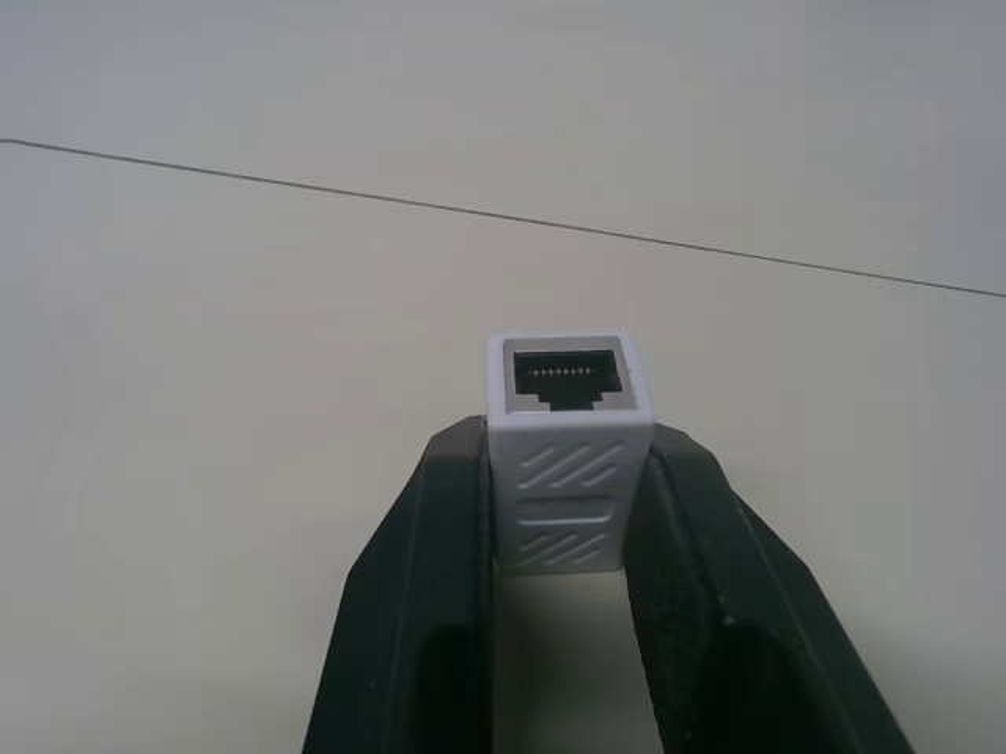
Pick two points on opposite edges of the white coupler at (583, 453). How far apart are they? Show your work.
Real span ~ 2.0 cm
Edges: (489, 455), (645, 453)
Span in pixels = sqrt((645 - 489)**2 + (455 - 453)**2) = 156 px
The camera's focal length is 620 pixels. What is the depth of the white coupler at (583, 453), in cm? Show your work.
Depth = focal length * real span / span in pixels = 620 * 2.0 / 156 = 7.9 cm
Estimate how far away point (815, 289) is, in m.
0.15
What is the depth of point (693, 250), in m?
0.17
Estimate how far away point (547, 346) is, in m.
0.08
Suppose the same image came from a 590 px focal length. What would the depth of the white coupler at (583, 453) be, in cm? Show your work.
Depth = focal length * real span / span in pixels = 590 * 2.0 / 156 = 7.6 cm
